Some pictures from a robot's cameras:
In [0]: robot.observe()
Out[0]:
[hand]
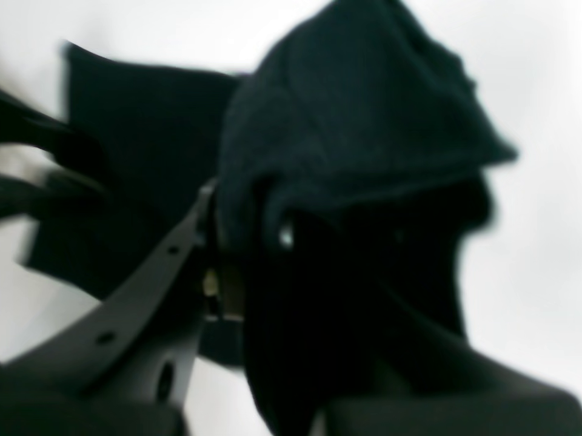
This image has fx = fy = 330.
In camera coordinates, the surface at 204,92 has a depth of 9.9 inches.
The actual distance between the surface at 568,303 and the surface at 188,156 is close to 9.8 inches.
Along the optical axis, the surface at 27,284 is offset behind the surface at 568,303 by 2.4 inches.
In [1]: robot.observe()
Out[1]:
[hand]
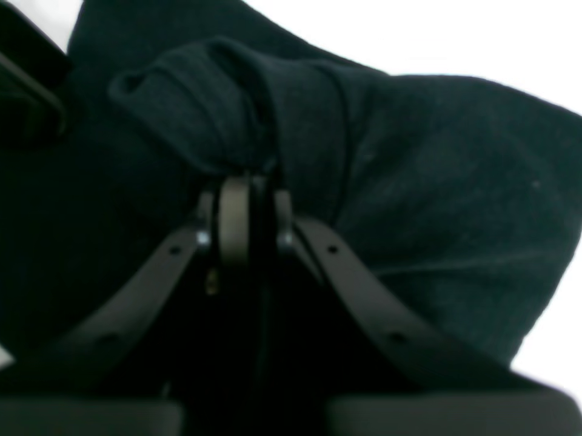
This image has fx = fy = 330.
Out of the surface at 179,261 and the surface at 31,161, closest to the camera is the surface at 179,261.
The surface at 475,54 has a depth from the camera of 7.7 inches.
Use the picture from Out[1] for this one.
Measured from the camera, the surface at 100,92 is 5.9 inches away.
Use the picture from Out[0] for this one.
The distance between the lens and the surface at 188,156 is 9.0 inches.
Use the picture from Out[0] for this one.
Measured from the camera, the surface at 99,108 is 11.0 inches away.
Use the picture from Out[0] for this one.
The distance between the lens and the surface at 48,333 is 10.2 inches.
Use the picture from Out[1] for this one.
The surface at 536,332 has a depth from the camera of 6.7 inches.
